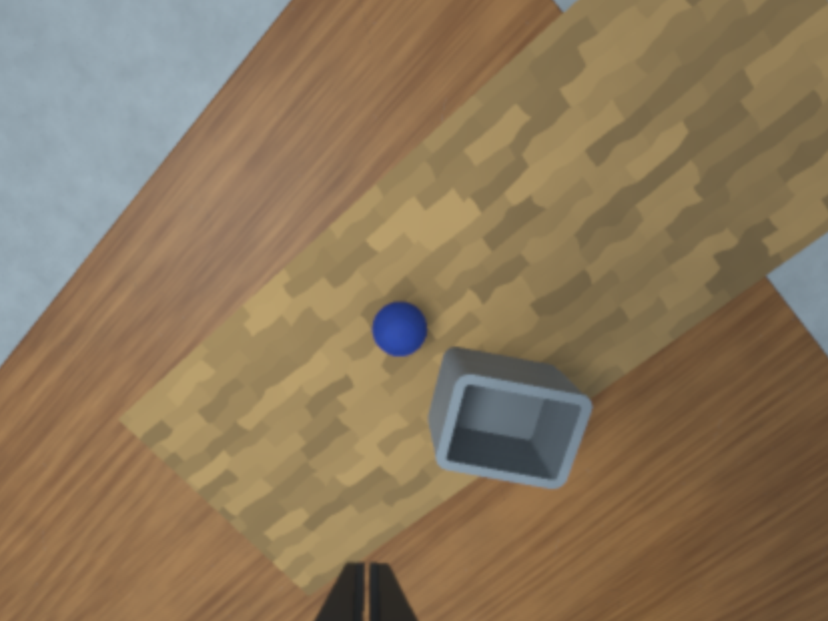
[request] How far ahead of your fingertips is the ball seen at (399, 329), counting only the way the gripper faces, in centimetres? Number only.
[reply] 25
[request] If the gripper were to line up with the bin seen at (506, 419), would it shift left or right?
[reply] right
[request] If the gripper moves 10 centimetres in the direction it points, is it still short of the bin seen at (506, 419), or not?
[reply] yes
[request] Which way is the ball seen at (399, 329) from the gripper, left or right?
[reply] right
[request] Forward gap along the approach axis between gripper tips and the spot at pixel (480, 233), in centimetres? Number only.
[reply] 29
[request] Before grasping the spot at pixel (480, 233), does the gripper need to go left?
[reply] no
